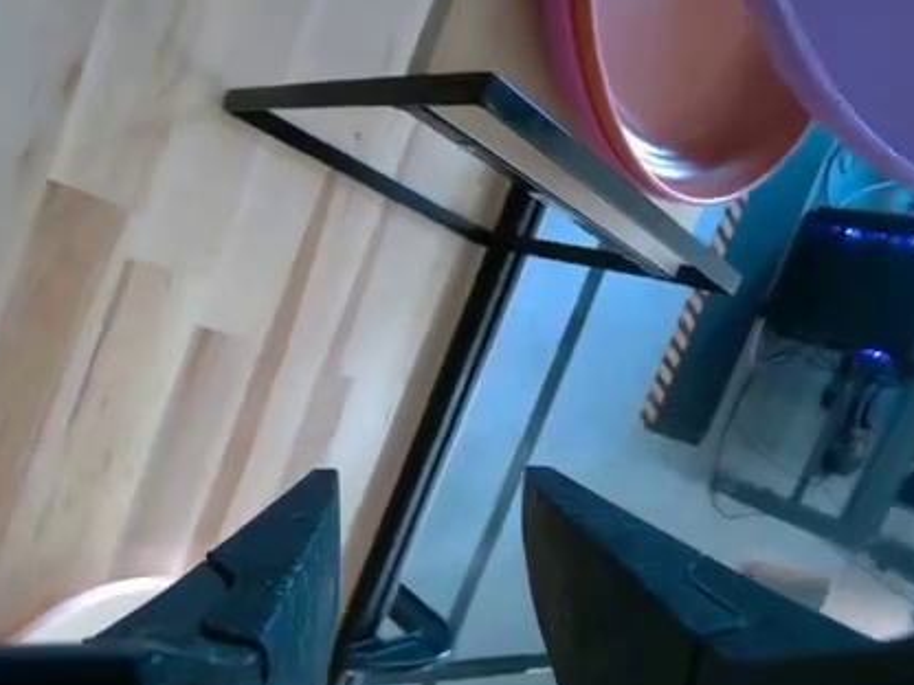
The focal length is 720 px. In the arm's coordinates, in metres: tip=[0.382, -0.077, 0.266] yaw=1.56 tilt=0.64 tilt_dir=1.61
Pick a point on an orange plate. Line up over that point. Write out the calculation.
Orange plate: pixel (701, 115)
Where the gripper would land: (33, 256)
Error right in the image ≈ 0.253 m
Error up in the image ≈ 0.062 m
Image right, in the arm's axes = (cos(yaw), sin(yaw)) = (cos(1.56), sin(1.56)) = (0.011, 1.000)
Image up, in the arm's axes = (-sin(yaw), cos(yaw)) = (-1.000, 0.011)
Move = error right × image right + error up × image up = 0.253 × (0.011, 1.000) + 0.062 × (-1.000, 0.011) = (-0.059, 0.254) m
New position = tip + move = (0.382, -0.077) + (-0.059, 0.254) = (0.323, 0.177) m
Distance to move = √((-0.059)² + 0.254²) = 0.261 m
Lined up before moving (within 0.02 m)? 0.261 ≥ 0.02, so no
